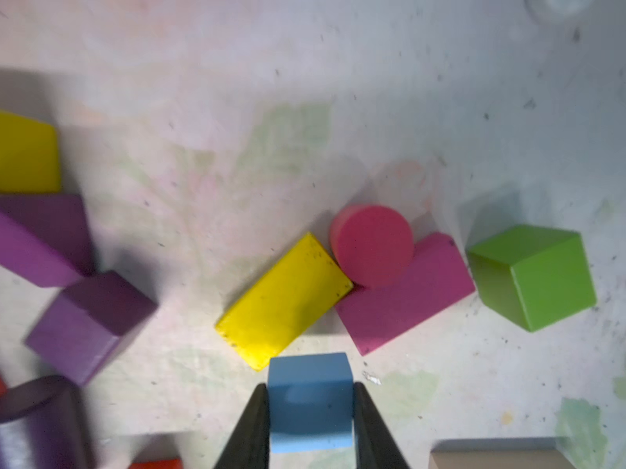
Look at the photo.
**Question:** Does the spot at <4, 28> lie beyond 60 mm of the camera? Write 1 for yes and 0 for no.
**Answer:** 1

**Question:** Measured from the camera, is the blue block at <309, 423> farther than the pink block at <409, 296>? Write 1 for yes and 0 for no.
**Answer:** 0

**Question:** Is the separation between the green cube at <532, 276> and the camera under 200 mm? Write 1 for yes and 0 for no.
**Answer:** 1

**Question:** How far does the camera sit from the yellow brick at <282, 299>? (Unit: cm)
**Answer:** About 11.7 cm.

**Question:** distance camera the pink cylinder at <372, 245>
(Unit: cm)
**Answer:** It's about 10.1 cm away.

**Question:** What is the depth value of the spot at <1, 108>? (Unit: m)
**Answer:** Maybe 0.114 m.

